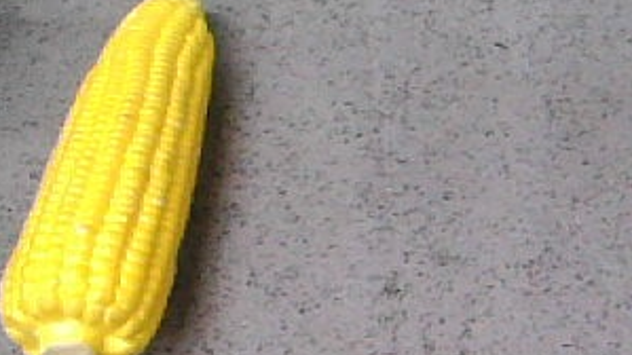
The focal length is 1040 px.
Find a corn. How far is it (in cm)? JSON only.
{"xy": [89, 271], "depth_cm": 31.1}
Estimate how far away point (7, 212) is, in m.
0.389
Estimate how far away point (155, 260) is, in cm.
32.9
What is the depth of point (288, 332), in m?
0.349
